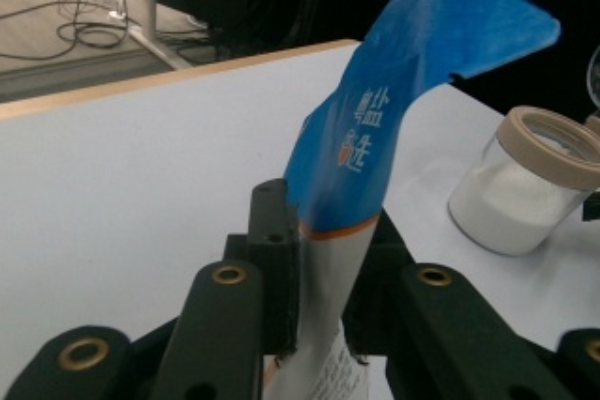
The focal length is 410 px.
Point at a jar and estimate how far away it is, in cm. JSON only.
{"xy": [546, 164], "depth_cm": 27.2}
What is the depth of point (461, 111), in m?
0.510
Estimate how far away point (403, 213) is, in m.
0.337
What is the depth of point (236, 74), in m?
0.442
